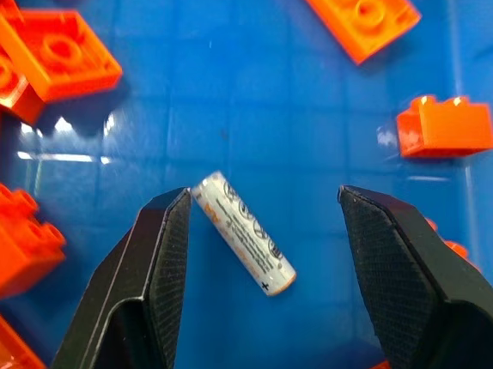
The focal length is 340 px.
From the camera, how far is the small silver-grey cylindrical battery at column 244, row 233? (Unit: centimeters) around 11.8 cm
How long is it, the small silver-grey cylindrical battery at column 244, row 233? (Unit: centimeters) around 4.8 cm
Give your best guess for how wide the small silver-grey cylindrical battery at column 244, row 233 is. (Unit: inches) around 0.5 in
